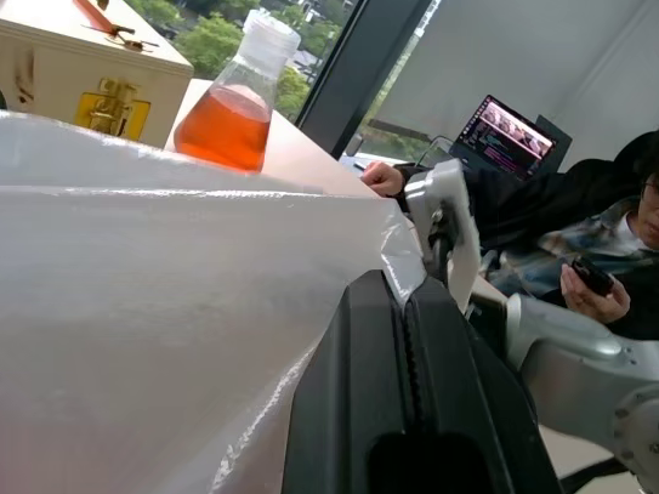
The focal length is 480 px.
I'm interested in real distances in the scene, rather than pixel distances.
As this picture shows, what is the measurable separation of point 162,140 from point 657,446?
1.098 ft

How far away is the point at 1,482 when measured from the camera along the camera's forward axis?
12.5 cm

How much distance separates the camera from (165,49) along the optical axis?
0.30 m

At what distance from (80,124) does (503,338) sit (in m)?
0.27

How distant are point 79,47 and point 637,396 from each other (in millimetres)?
326

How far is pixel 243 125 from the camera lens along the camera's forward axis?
1.374 feet

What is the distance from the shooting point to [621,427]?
0.714 feet

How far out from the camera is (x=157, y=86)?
11.76 inches

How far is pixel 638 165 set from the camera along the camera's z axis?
89.9 centimetres

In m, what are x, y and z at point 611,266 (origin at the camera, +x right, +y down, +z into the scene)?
(0.550, 0.038, 0.910)

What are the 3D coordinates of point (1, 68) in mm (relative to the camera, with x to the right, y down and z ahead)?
(-161, -88, 236)

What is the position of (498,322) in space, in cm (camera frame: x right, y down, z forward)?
(8.4, 3.8, 23.4)

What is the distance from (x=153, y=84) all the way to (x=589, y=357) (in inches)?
11.32

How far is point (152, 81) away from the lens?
294 mm

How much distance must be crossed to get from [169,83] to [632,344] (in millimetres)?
304

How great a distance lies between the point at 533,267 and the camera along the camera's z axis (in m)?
0.96

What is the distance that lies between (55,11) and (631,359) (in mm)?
348

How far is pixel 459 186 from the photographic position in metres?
0.21
